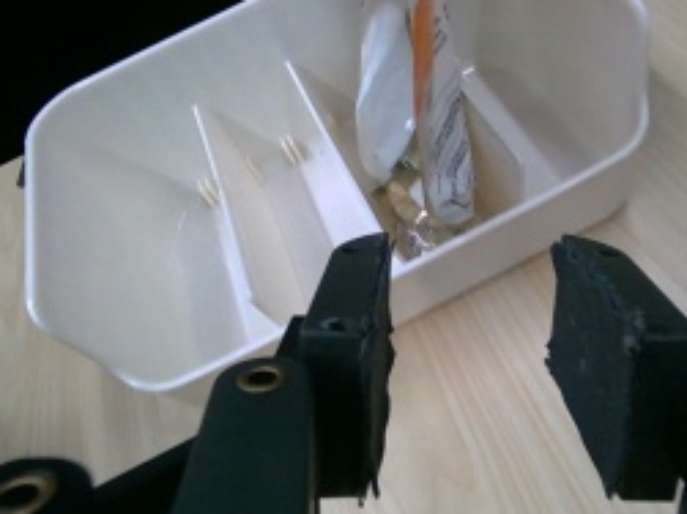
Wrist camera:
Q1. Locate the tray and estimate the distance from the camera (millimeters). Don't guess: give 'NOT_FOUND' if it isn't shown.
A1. x=97, y=143, 294 millimetres

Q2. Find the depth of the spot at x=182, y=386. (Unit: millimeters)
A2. 222 millimetres

